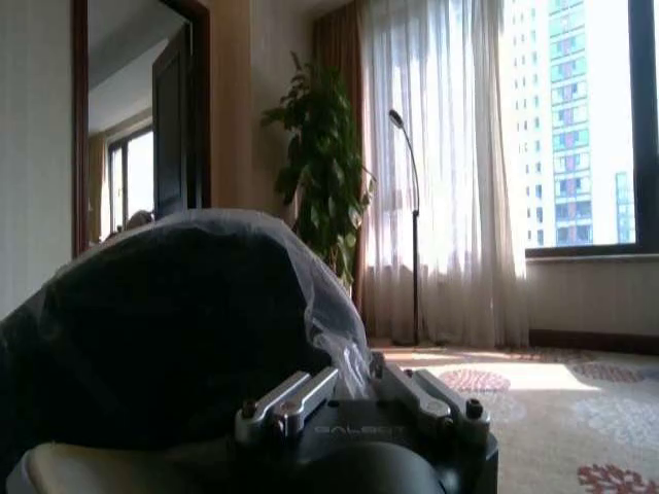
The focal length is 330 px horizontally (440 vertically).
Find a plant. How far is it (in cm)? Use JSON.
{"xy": [323, 169], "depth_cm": 237.1}
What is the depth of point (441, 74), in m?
2.73
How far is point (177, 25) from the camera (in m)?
2.80
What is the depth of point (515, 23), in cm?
262.7
